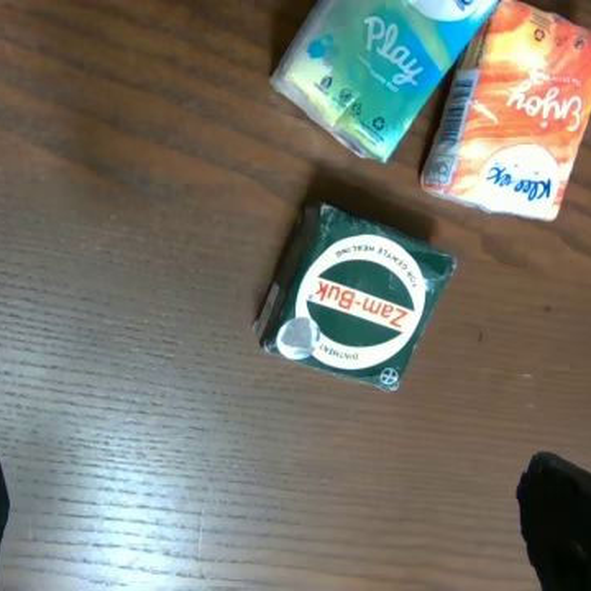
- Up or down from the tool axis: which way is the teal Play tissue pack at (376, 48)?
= up
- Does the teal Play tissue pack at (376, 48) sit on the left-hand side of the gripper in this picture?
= no
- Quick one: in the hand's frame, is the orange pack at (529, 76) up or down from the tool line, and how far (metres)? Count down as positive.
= -0.059
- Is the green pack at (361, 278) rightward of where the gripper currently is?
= yes
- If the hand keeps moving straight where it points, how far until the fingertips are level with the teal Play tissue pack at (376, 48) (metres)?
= 0.129
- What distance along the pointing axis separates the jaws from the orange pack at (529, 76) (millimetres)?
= 146
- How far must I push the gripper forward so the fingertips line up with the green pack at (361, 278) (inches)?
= 4.6
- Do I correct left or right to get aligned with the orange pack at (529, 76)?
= right
